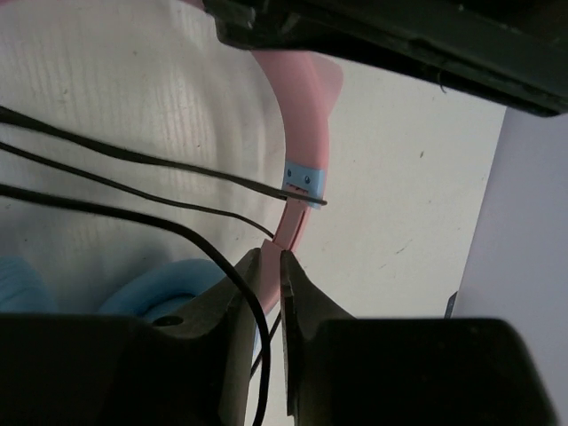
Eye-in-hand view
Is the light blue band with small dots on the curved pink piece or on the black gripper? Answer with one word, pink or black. Pink
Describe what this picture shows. Dark gripper parts and black cables are seen close up in front of a curved pink piece with a light blue band, some rounded blue objects and a pale surface.
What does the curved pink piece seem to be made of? It seems to be made of plastic.
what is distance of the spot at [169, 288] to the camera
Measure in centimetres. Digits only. 17.5
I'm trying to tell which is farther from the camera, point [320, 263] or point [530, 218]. point [530, 218]
